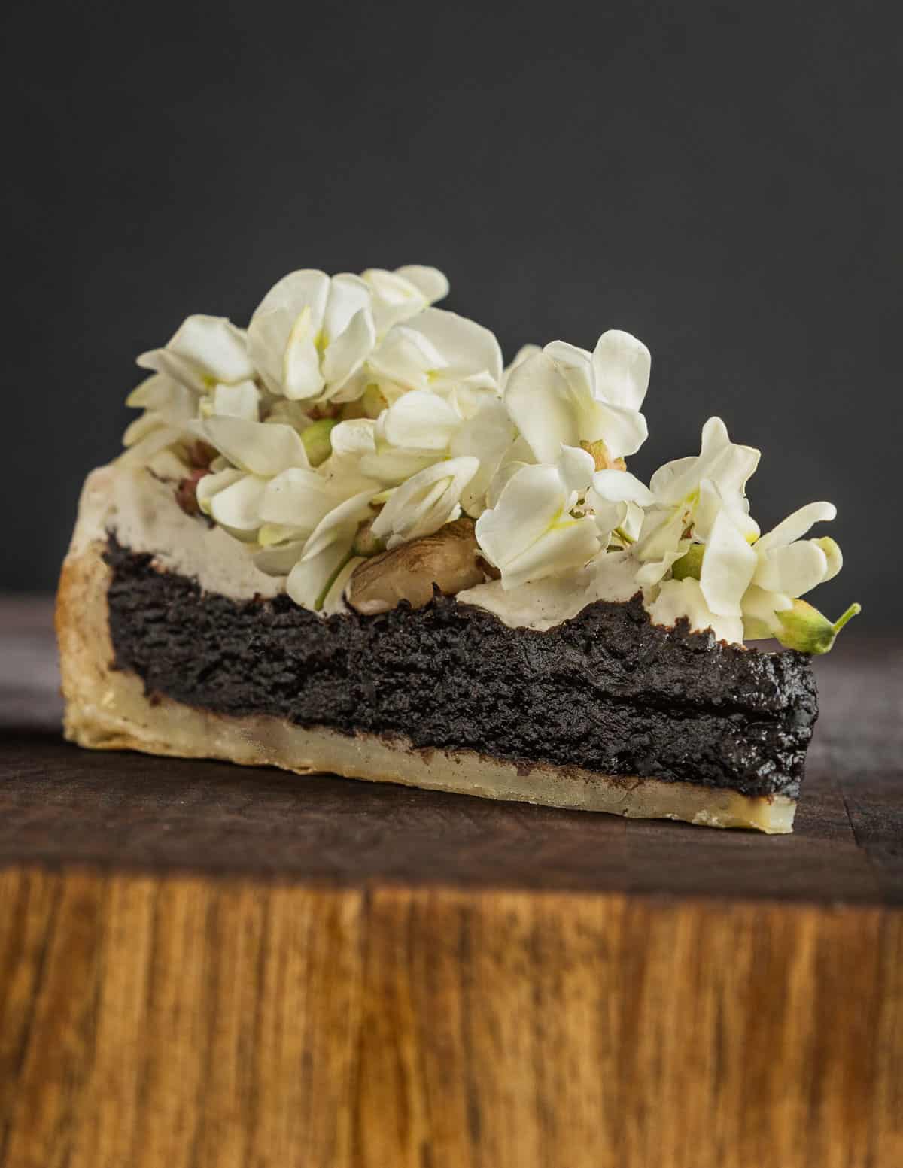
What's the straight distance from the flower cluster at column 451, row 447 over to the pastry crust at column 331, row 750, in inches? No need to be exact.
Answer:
2 in.
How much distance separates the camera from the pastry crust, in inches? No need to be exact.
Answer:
13 in.
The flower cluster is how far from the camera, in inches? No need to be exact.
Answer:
12 in.
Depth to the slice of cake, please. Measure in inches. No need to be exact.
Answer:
12 in.
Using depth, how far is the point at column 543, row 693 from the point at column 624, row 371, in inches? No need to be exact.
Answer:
2 in.
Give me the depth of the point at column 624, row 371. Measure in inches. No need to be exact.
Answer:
12 in.
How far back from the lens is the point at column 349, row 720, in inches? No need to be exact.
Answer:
13 in.
